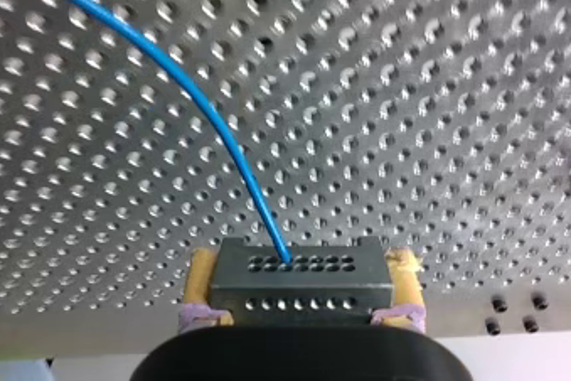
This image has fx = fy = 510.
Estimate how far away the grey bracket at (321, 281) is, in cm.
11.0
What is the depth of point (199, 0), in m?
0.224
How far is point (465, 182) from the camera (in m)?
0.297
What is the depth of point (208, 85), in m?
0.252
